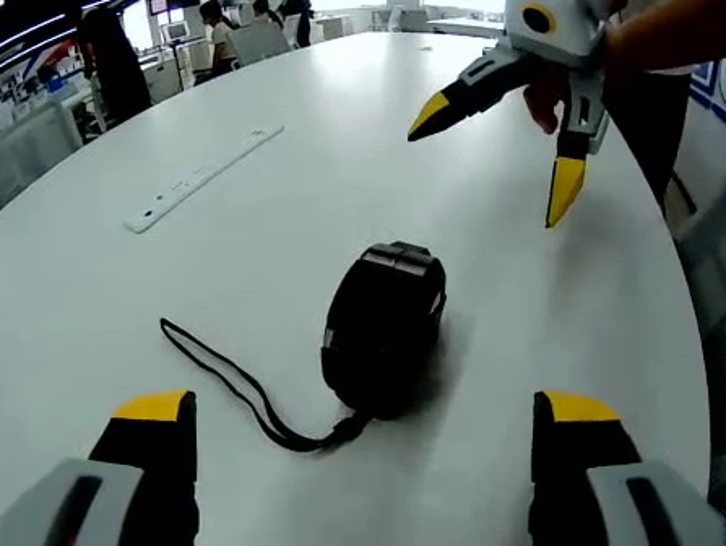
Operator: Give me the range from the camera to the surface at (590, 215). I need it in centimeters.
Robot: 31.1 centimeters
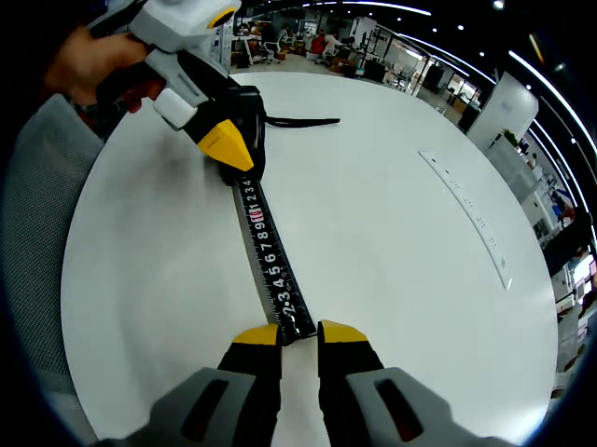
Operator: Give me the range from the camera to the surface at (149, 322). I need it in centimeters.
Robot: 10.4 centimeters
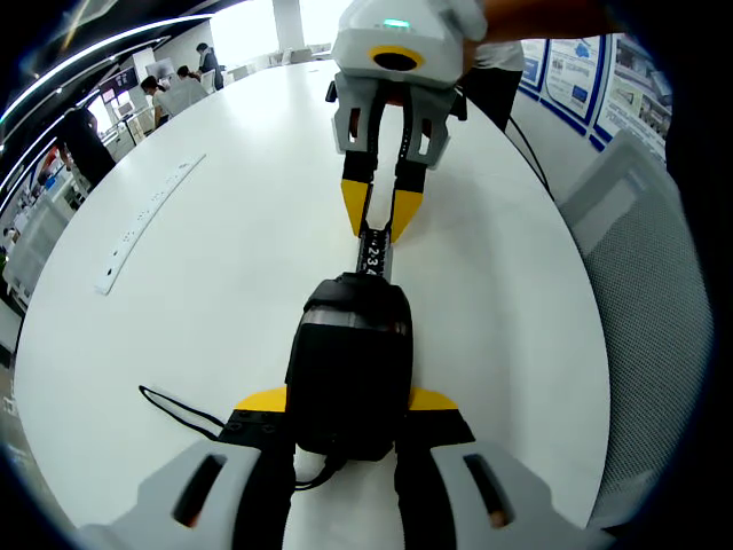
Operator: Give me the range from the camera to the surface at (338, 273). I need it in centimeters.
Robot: 18.8 centimeters
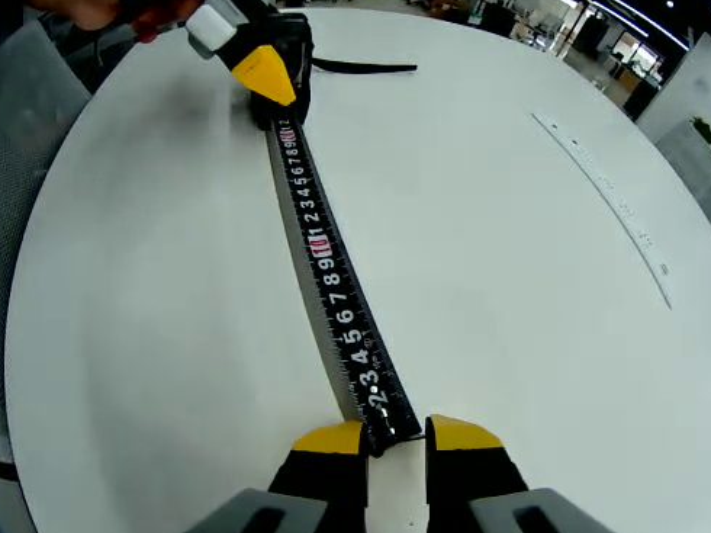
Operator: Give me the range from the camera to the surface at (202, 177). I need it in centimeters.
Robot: 18.5 centimeters
